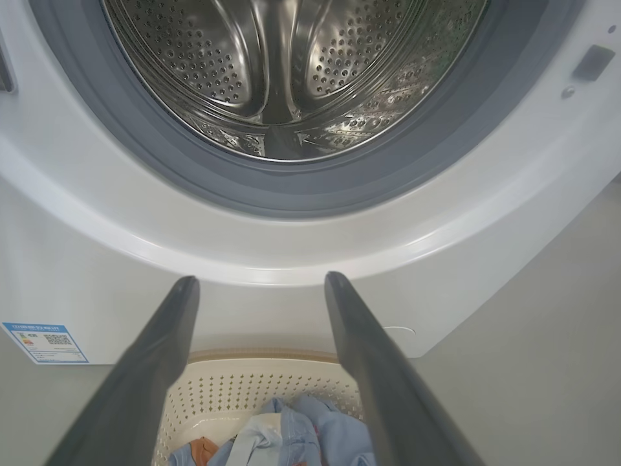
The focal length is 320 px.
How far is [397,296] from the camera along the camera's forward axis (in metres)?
0.391

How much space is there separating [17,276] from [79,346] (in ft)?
0.466

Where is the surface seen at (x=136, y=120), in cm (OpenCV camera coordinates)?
(-12.0, -7.8, 21.0)

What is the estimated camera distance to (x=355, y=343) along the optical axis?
3.09 inches

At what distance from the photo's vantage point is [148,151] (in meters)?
0.226

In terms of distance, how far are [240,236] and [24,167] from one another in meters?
0.177

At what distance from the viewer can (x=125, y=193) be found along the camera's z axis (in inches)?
9.60

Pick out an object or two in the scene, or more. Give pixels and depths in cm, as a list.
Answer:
- basket [246, 388]: 39.7 cm

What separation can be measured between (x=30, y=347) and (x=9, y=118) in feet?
0.996

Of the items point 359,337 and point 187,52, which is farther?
point 187,52

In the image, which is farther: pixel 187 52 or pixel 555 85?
pixel 187 52

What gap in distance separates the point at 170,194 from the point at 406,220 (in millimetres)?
225

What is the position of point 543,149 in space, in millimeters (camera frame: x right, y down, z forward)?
(200, -72, 297)

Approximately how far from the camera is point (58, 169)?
0.216 meters

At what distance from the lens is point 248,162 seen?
1.000ft

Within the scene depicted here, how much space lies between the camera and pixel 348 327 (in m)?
0.082

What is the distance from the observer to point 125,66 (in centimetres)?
20.8

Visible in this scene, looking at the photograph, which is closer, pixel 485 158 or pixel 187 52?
pixel 485 158
